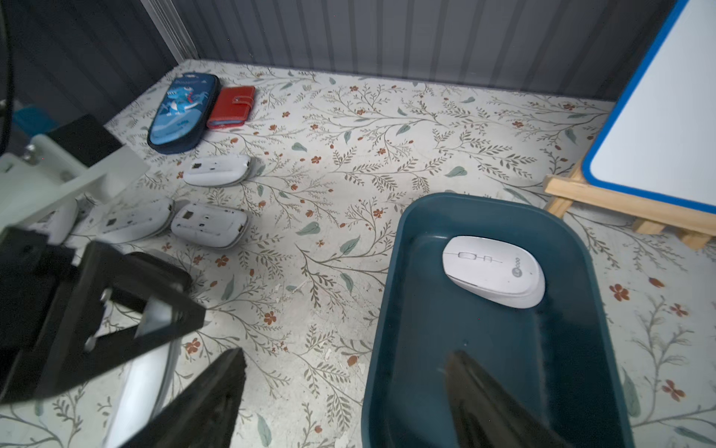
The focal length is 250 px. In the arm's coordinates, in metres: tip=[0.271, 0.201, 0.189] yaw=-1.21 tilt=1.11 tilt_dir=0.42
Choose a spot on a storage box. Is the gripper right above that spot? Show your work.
Storage box: pixel (484, 349)
Where the gripper would land: (366, 390)
Offset right in the image: about 0.113 m
Offset up in the image: about 0.036 m
Image right, in the arm's axes = (cos(yaw), sin(yaw)) = (cos(-1.21), sin(-1.21)) = (0.353, -0.936)
Image up, in the arm's axes = (-sin(yaw), cos(yaw)) = (0.936, 0.353)
Move = offset right * image right + offset up * image up = 0.113 * (0.353, -0.936) + 0.036 * (0.936, 0.353) = (0.074, -0.093) m
New position = tip + move = (0.271, 0.201) + (0.074, -0.093) = (0.345, 0.108) m
Distance to move = sqrt(0.074^2 + (-0.093)^2) = 0.119 m
Lined up (within 0.02 m)? 0.119 >= 0.02, so no
